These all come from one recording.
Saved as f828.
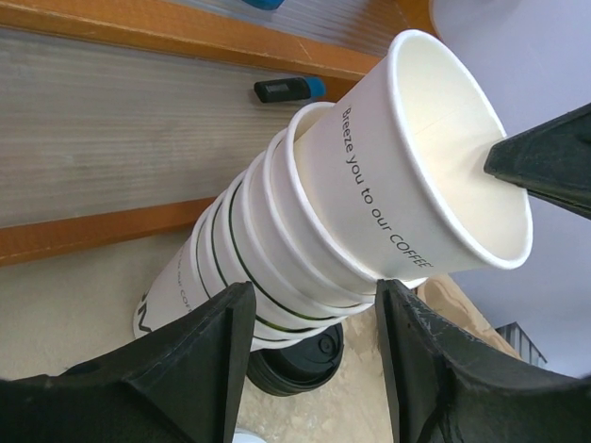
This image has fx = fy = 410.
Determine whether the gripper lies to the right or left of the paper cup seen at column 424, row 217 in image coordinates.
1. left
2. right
1
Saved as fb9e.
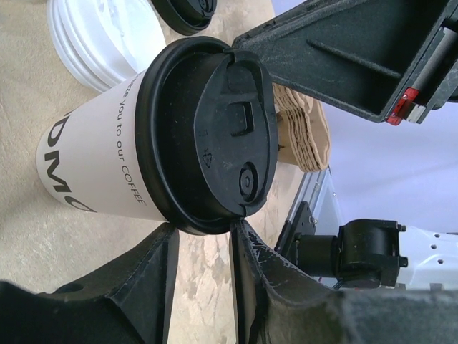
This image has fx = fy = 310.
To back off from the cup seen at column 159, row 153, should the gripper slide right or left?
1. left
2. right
2
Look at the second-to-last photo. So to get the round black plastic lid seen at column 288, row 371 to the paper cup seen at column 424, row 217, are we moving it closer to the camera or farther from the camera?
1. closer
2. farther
1
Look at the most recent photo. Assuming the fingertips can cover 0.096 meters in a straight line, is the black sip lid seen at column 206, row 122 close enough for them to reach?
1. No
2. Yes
2
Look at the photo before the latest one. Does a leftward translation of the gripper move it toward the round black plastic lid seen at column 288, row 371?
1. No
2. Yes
2
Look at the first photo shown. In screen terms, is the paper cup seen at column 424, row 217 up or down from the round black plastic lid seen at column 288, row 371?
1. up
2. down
1
